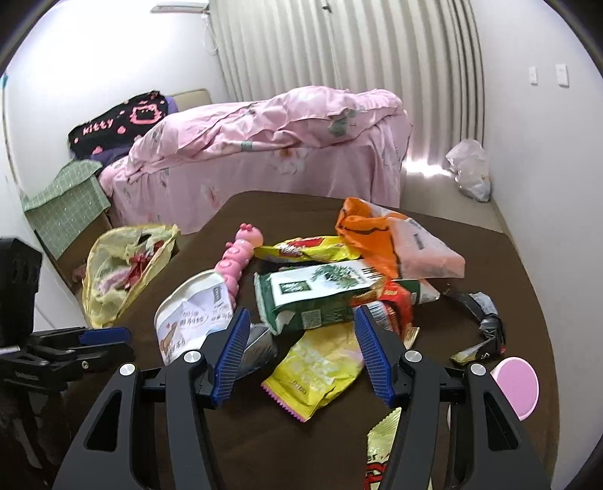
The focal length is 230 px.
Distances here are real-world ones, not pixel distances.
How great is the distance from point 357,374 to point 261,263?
0.180 m

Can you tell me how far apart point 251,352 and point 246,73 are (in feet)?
9.412

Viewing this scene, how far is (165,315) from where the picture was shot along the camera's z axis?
199 millimetres

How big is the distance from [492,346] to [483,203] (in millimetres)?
1664

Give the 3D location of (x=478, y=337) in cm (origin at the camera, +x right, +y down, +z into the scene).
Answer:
(18.0, 8.6, 17.7)

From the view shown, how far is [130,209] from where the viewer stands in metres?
1.120

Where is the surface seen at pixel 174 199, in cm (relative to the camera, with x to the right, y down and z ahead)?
(-50.8, -21.4, 81.1)

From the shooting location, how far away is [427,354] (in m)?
0.179

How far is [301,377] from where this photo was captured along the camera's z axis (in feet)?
0.526

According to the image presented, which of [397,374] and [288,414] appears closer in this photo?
[397,374]

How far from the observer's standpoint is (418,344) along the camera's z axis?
18.8cm

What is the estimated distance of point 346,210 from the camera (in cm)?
28.6

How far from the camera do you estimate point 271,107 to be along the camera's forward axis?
0.483 meters

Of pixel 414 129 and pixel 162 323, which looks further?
pixel 414 129

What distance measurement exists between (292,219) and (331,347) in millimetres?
233

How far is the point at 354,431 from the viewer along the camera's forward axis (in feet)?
0.443

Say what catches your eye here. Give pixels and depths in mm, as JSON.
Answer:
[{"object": "yellow wrapper", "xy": [316, 366], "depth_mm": 171}]
